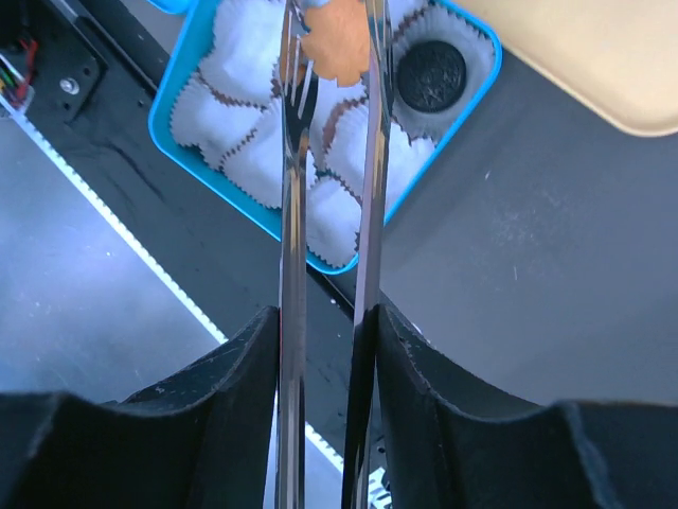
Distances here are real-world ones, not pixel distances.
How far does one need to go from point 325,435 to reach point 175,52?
0.357 metres

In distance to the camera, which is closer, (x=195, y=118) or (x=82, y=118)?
(x=195, y=118)

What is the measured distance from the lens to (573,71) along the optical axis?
0.264 m

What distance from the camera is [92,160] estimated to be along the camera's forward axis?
0.390 metres

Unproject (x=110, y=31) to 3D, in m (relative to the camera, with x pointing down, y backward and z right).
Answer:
(-0.197, -0.357, -0.198)

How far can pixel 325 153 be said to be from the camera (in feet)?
0.997

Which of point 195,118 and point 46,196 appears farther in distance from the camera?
point 46,196

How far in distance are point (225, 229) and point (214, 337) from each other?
4.55 inches

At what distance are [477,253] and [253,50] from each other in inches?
8.85

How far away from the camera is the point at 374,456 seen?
396mm

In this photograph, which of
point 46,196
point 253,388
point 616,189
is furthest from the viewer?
point 46,196

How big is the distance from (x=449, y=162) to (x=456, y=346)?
0.152 meters

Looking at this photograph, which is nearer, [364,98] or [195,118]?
[364,98]

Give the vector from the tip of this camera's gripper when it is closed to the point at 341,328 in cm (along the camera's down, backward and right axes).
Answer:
(4.3, -22.6, 0.6)

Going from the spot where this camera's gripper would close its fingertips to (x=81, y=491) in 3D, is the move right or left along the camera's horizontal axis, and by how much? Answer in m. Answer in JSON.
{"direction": "left", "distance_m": 0.018}

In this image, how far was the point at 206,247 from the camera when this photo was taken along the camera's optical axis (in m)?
0.384

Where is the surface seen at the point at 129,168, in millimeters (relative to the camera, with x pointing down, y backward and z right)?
(-83, -381, -193)

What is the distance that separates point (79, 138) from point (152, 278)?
0.147m

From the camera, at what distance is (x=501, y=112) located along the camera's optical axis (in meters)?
0.286

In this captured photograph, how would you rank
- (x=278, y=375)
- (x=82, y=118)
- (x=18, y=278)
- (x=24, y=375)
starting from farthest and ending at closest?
(x=24, y=375) > (x=18, y=278) > (x=82, y=118) > (x=278, y=375)

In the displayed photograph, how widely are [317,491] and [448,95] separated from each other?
40.6 cm

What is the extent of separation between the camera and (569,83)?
26.6 cm

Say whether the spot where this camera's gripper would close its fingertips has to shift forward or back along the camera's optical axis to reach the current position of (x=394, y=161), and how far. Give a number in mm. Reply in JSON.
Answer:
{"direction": "forward", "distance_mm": 145}

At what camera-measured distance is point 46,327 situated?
1.571 ft

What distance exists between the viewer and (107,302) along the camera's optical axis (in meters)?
0.440

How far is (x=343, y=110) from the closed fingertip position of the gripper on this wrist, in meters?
0.187

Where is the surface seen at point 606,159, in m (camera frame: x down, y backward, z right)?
(-0.066, -0.276, 0.180)
